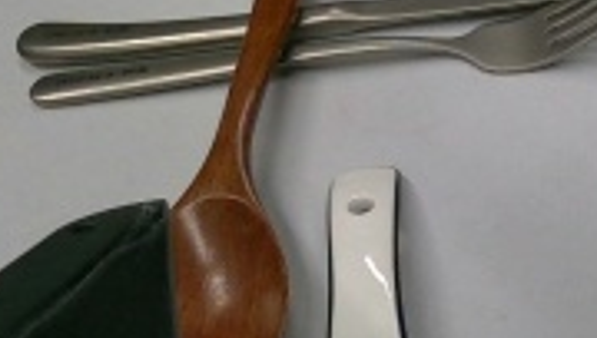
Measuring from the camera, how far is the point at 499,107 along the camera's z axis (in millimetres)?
185

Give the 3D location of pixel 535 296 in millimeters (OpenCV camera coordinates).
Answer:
(50, 27, 146)

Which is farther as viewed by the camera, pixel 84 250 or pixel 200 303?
pixel 200 303

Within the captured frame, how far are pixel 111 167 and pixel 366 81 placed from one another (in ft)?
0.239

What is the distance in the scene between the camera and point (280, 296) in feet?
0.498

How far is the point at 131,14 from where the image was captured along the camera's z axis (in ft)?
0.845

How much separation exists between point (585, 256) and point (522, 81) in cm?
6.0

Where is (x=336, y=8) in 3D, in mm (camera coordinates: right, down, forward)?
(12, -49, 221)

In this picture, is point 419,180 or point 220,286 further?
point 419,180

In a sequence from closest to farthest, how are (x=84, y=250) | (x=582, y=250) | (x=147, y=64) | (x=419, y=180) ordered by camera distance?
1. (x=84, y=250)
2. (x=582, y=250)
3. (x=419, y=180)
4. (x=147, y=64)

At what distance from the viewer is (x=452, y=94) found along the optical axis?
19.3 cm

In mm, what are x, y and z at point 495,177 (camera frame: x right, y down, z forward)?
(48, 2, 171)

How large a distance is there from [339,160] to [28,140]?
94 mm

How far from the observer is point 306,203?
18.1 cm

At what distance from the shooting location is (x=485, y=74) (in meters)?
0.195

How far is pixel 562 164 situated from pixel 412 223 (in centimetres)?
4.0

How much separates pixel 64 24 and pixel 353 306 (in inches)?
6.19

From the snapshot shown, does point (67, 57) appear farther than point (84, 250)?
Yes

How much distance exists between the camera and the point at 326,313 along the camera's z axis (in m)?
0.158

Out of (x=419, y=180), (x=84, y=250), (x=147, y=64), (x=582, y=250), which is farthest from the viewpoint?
(x=147, y=64)

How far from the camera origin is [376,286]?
0.145m

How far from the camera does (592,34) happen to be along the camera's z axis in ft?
0.608

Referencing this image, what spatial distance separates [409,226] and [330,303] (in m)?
0.031
